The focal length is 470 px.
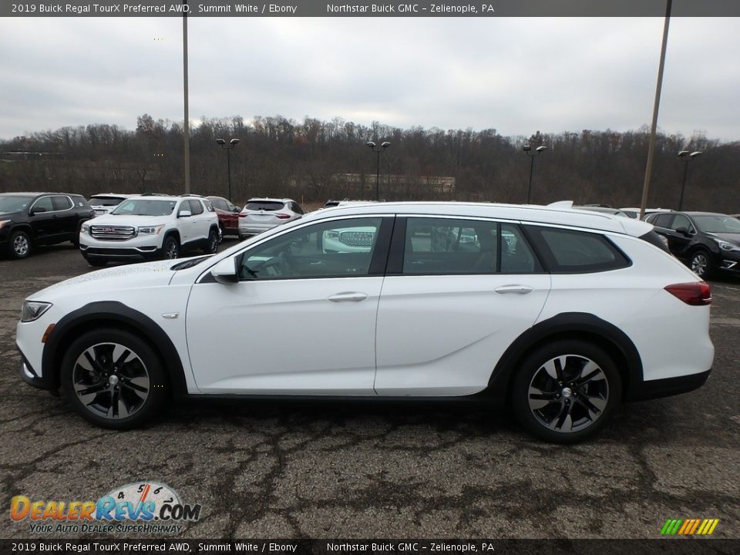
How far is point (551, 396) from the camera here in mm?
3141

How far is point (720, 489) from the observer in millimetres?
2742

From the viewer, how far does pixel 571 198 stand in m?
63.2

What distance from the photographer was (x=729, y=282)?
11.2m

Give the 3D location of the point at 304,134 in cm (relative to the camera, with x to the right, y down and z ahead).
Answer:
(-905, -1986, 6488)

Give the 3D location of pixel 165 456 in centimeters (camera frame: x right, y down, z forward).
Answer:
(-131, 114, 298)

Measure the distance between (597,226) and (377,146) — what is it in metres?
52.8

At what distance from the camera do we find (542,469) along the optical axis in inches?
115

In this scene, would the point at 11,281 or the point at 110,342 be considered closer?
the point at 110,342

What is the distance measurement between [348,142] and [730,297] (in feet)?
193

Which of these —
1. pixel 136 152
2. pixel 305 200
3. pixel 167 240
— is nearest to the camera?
pixel 167 240

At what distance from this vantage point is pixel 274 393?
3158 mm

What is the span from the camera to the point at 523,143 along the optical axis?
187ft

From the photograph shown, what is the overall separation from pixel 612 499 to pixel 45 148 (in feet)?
187

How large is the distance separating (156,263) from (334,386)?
6.78 feet

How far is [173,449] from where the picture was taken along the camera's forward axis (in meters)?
3.06

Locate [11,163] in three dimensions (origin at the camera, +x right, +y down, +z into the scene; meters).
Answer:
(-38.34, -12.15, 49.91)

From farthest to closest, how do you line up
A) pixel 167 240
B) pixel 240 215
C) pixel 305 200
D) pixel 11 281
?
pixel 305 200, pixel 240 215, pixel 167 240, pixel 11 281

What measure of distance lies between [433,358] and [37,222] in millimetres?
13155

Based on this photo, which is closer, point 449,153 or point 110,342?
point 110,342

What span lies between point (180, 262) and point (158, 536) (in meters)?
2.18

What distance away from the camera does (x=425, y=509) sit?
251 cm
